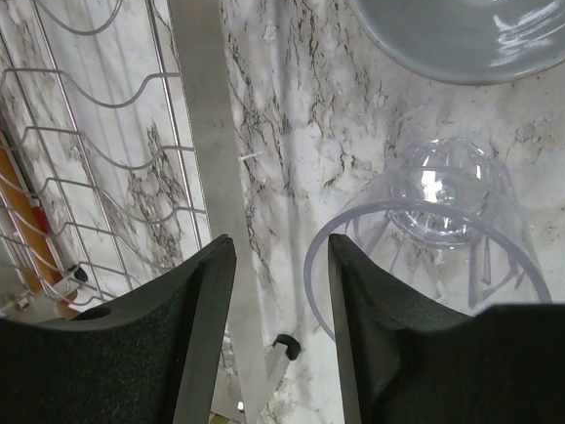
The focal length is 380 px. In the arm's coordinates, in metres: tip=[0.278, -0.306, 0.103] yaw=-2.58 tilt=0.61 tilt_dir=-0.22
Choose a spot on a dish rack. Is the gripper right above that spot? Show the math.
Dish rack: pixel (38, 279)
Spot straight below the gripper: (352, 166)
Gap right in the image ≈ -0.319 m
Gap up in the image ≈ -0.170 m
Image right, in the arm's axes = (cos(yaw), sin(yaw)) = (cos(-2.58), sin(-2.58)) = (-0.846, -0.533)
Image up, in the arm's axes = (-sin(yaw), cos(yaw)) = (0.533, -0.846)
Move = gap right × image right + gap up × image up = -0.319 × (-0.846, -0.533) + (-0.170) × (0.533, -0.846) = (0.179, 0.314) m
Goal = tip + move = (0.278, -0.306) + (0.179, 0.314) = (0.457, 0.008) m
Length of the move = √(0.179² + 0.314²) = 0.361 m
Lined up (within 0.02 m)? 0.361 ≥ 0.02, so no
